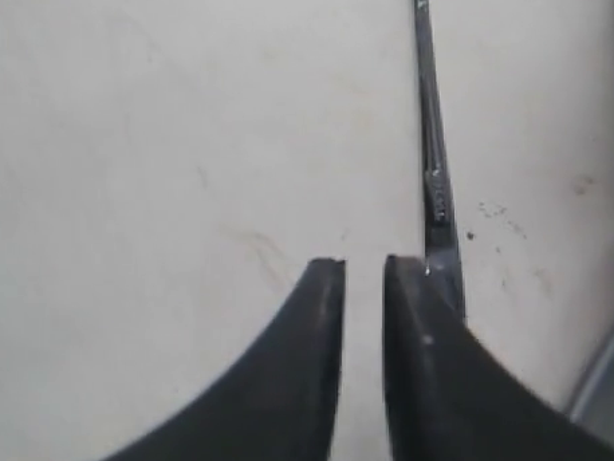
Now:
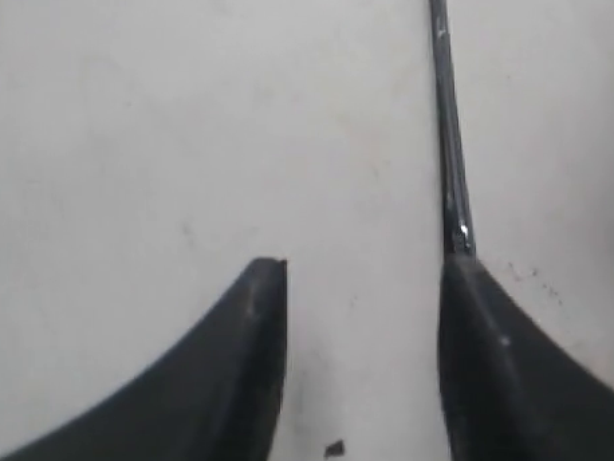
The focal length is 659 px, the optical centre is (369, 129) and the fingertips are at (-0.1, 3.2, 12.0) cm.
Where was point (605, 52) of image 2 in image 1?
[563, 24]
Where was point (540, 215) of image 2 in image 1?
[508, 161]
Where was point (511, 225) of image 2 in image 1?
[482, 170]
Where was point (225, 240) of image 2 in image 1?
[235, 181]
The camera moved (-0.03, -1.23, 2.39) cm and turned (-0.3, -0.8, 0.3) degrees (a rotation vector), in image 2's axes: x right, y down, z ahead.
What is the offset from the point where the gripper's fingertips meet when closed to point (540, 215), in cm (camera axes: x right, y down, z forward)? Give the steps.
Match in image 1: (508, 161)
Lens distortion: small
Corrected for the turn = (508, 161) rotated by (0.3, 0.8, -0.3) degrees = (518, 157)
Parallax in y = 157 − 215 = -58 px
Pixels from centre = 157 − 129 = 28 px
Depth = (focal length × move down − pixels from centre × move ahead) / parallax = (659 × (-1.23) − 28 × 2.39) / (-58) = (-810.57 − 66.92) / (-58) = -877.49 / (-58) = 15.1 cm
Right of the camera = (x − centre x) × depth / focal length = (540 − 369) × 15.1 / 659 = 3.9 cm
Down from the camera = (y − centre y) × depth / focal length = (215 − 129) × 15.1 / 659 = 2.0 cm
Offset = (right, down, depth) − fingertips = (3.9, 2.0, 15.1) − (-0.1, 3.2, 12.0) = (4.0, -1.2, 3.1) cm
Would the fingertips close on that exact spot? no
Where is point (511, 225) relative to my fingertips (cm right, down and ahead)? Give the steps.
Match in image 1: (482, 170)
Lens distortion: small
Corrected for the turn = (482, 170) rotated by (0.3, 0.8, -0.3) degrees = (492, 166)
Parallax in y = 166 − 225 = -59 px
Pixels from centre = 166 − 129 = 37 px
Depth = (focal length × move down − pixels from centre × move ahead) / parallax = (659 × (-1.23) − 37 × 2.39) / (-59) = (-810.57 − 88.43) / (-59) = -899 / (-59) = 15.2 cm
Right of the camera = (x − centre x) × depth / focal length = (511 − 369) × 15.2 / 659 = 3.3 cm
Down from the camera = (y − centre y) × depth / focal length = (225 − 129) × 15.2 / 659 = 2.2 cm
Offset = (right, down, depth) − fingertips = (3.3, 2.2, 15.2) − (-0.1, 3.2, 12.0) = (3.4, -1.0, 3.2) cm
Would the fingertips close on that exact spot? no
